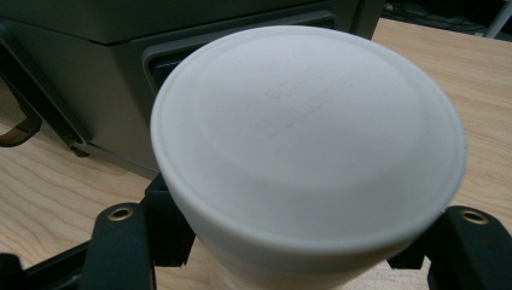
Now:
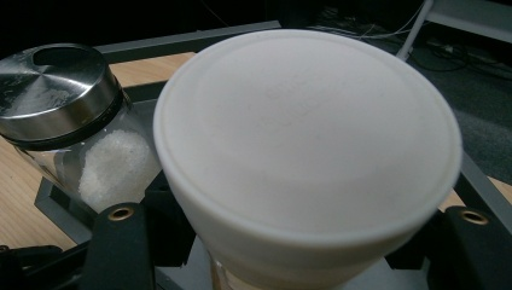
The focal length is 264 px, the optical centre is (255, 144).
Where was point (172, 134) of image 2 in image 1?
moved
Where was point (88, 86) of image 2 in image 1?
out of view
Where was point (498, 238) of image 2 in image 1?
on the gripper
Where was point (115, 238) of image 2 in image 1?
on the gripper
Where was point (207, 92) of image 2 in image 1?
moved
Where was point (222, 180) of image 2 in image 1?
moved
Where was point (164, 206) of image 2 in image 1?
on the gripper
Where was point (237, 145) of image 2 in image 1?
moved
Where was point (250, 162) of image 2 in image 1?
moved
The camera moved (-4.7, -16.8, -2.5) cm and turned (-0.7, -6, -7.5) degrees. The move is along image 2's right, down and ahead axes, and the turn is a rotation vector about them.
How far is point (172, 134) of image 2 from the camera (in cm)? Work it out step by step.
In image 1: it moved, so can't triangulate
Estimated depth: about 6.6 cm
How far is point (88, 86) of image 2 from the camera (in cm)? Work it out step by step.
In image 1: out of view, so can't triangulate
Estimated depth: about 11.1 cm
